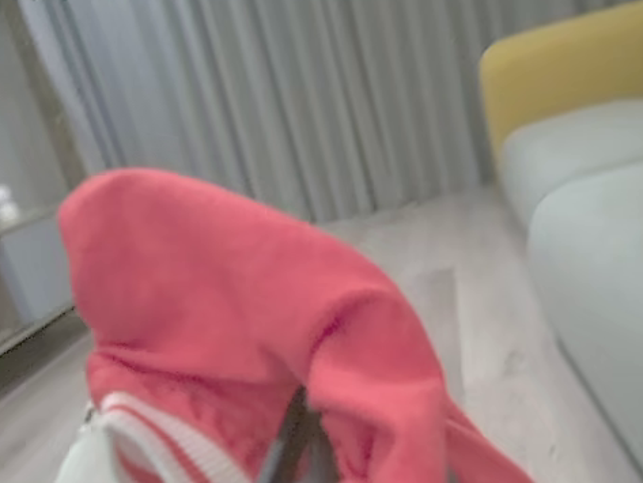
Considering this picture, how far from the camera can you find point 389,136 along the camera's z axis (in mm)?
3494

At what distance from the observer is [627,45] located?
2.432 meters

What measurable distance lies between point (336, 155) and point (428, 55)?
66.3 centimetres

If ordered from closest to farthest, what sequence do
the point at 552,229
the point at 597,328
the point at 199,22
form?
1. the point at 597,328
2. the point at 552,229
3. the point at 199,22

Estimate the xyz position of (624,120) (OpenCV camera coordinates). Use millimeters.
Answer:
(865, -343, 1927)

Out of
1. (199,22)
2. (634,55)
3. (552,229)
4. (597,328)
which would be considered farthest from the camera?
(199,22)

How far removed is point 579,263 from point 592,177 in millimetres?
412

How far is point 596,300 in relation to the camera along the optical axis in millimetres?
908

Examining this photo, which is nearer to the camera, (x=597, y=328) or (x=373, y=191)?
(x=597, y=328)

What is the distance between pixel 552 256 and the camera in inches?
46.31

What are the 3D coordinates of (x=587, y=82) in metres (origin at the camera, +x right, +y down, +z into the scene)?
(0.981, -0.580, 2.511)

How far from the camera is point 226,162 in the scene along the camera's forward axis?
365.2cm

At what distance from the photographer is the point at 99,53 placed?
363.4 cm

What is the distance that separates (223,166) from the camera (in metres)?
3.648

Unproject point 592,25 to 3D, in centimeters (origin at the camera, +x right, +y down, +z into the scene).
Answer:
(98.1, -77.7, 249.8)

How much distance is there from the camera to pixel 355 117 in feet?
11.483

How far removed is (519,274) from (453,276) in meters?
0.224

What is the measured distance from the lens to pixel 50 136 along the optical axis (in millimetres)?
3053

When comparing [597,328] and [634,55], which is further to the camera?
[634,55]

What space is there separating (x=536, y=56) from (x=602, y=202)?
61.91 inches

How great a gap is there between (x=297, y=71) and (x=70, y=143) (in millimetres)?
1157

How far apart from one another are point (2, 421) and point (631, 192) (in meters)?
1.782
